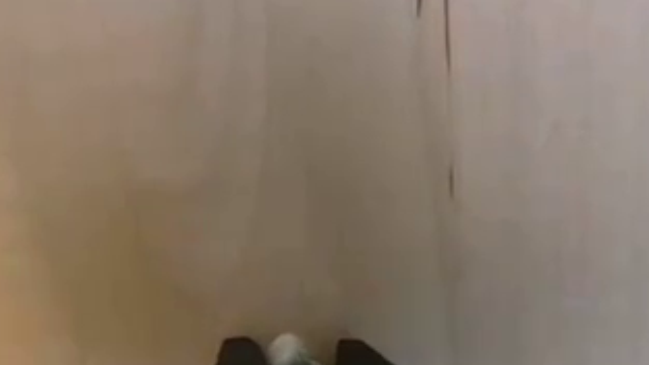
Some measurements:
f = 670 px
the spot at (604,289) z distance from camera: 0.105 m
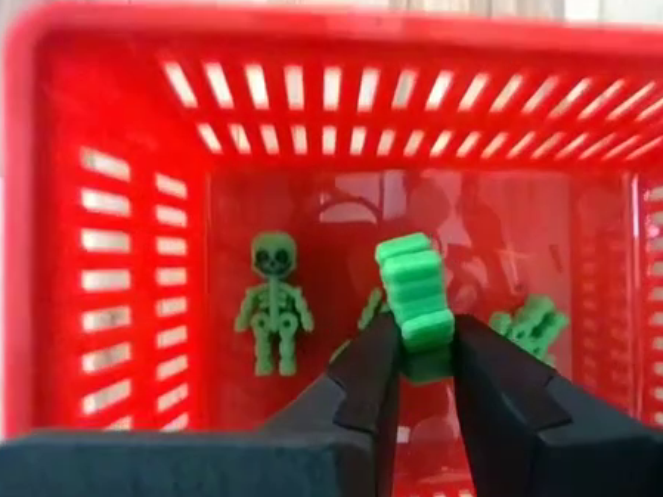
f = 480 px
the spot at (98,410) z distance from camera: 0.089 m
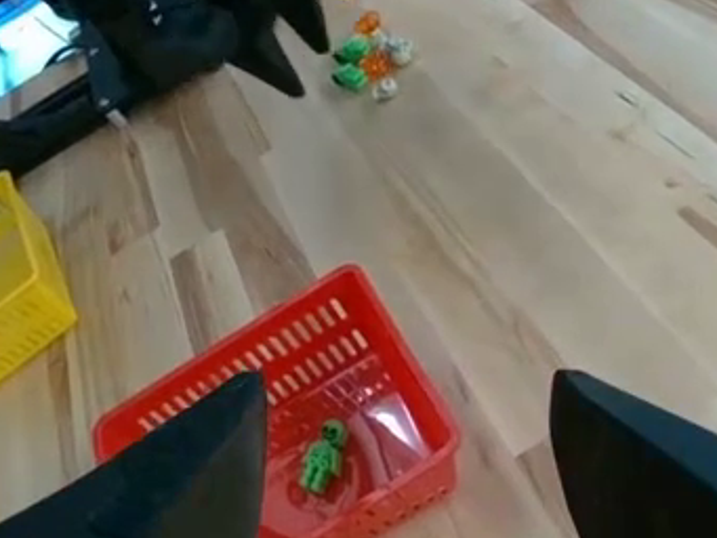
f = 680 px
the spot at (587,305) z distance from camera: 0.328 m
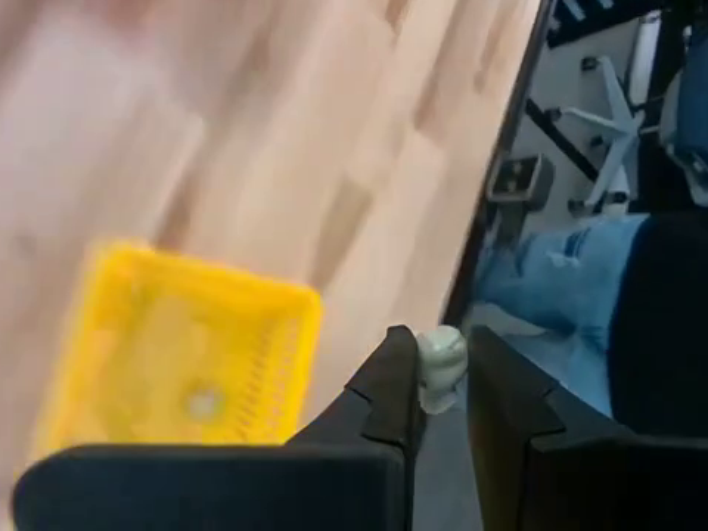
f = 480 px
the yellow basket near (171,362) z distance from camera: 0.282 m
